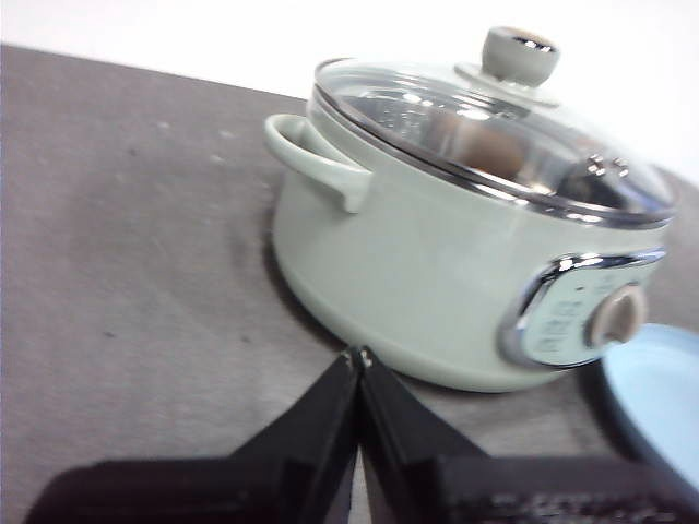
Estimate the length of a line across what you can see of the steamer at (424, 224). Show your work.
Real size ≈ 26.5 cm
Endpoints: (274, 253), (660, 179)
Size in pixels = sqrt((660 - 274)^2 + (253 - 179)^2) = 393 px
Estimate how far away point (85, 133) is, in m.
0.467
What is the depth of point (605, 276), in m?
0.249
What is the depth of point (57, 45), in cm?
63.4
